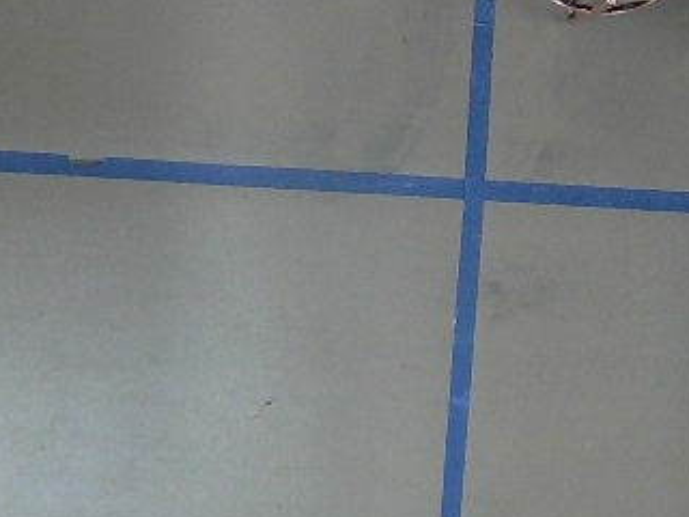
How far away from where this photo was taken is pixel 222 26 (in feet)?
1.528

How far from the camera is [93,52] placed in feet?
1.552

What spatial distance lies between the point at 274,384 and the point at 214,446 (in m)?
0.043

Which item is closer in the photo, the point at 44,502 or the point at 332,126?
the point at 332,126

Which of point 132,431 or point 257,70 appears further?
point 132,431

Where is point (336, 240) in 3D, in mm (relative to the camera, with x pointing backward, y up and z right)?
(-476, 9, -3)

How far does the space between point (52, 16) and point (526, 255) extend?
0.803 ft

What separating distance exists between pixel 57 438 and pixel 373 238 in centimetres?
18.1

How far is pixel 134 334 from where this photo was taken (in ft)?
1.614

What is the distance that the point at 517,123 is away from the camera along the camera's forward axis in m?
0.460

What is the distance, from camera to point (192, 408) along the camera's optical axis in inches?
19.49

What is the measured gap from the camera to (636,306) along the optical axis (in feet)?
1.534

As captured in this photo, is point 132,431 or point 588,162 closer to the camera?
point 588,162

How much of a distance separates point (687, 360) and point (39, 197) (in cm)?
31.8

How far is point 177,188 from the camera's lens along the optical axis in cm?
47.9

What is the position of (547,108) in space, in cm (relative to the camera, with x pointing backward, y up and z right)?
(-45.7, 7.0, 9.5)

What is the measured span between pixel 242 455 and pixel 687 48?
289mm

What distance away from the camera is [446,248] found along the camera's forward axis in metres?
0.472

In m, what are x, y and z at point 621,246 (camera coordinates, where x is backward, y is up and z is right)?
(-0.464, 0.006, 0.132)

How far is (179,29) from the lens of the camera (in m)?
0.468

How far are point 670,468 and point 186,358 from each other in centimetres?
24.2
